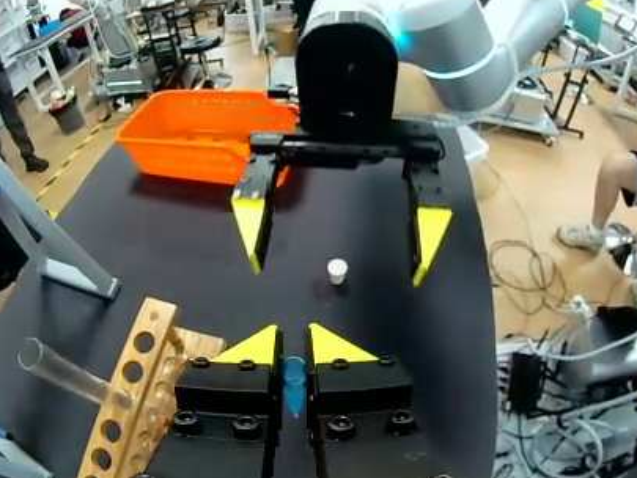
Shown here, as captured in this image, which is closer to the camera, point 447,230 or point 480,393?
point 480,393

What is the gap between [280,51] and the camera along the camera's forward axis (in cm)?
237.8

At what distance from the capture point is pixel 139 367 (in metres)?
0.324

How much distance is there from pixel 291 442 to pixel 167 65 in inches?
106.79

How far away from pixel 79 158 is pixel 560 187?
3064 millimetres

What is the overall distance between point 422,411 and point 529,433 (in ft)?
2.796

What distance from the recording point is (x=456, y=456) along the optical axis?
10.52 inches

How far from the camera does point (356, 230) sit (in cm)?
44.5

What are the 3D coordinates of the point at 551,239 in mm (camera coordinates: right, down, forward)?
(1144, 37, 1354)

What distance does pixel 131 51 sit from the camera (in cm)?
209.5

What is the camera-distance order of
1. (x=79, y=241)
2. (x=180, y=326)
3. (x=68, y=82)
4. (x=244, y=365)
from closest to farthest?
(x=244, y=365) → (x=180, y=326) → (x=79, y=241) → (x=68, y=82)

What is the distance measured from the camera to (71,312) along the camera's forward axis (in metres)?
0.359

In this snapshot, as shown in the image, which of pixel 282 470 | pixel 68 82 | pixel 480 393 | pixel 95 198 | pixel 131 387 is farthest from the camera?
pixel 68 82

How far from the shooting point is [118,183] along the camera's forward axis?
1.665 ft

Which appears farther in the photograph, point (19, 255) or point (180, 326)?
point (19, 255)

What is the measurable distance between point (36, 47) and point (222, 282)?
302.6cm

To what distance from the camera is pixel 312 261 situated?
0.416 metres

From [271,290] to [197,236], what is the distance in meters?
0.137

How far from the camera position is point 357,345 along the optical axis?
35.1cm

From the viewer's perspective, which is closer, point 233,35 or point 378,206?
point 378,206

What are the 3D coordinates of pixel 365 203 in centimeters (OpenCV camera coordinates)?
(6.8, -5.0, 47.3)

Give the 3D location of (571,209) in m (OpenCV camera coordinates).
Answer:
(1.416, -0.115, 1.466)

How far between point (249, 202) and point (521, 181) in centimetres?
184.1
